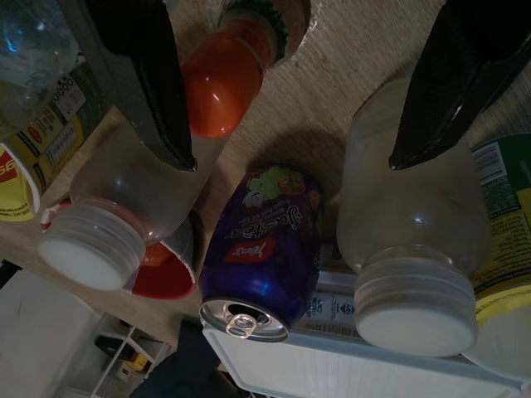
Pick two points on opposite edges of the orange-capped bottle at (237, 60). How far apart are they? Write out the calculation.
Actual size ≈ 2.3 cm
Endpoints: (206, 38), (261, 77)
Size in pixels = sqrt((261 - 206)^2 + (77 - 38)^2) = 67 px
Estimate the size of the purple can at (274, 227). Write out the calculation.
Actual size ≈ 10.7 cm
Endpoints: (238, 337), (295, 167)
Size in pixels = sqrt((295 - 238)^2 + (337 - 167)^2) = 179 px
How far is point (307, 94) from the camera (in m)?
0.19
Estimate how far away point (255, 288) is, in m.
0.16
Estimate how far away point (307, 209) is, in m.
0.20
